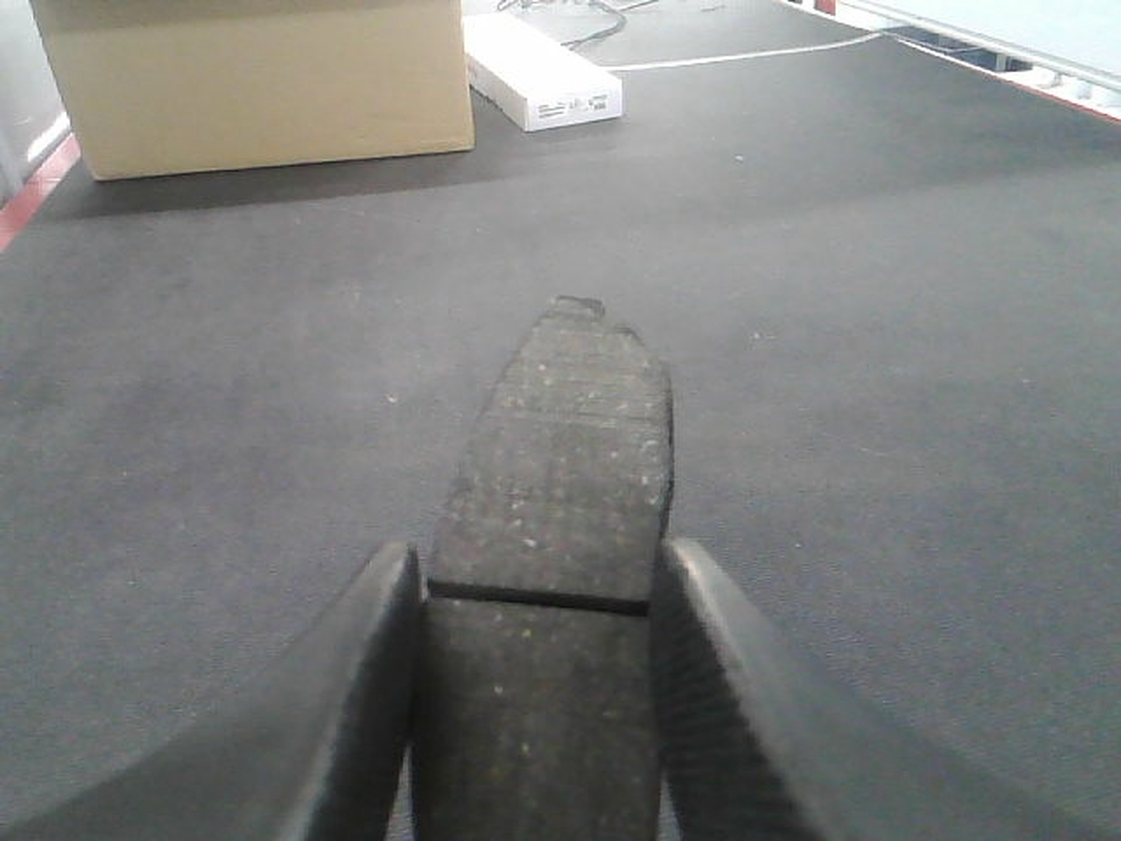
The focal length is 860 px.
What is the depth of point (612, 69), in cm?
137.1
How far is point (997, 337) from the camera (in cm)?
62.6
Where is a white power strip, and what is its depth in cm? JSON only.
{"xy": [543, 86], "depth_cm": 112.3}
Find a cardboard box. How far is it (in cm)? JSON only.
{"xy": [184, 86], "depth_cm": 96.8}
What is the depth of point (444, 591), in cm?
11.7
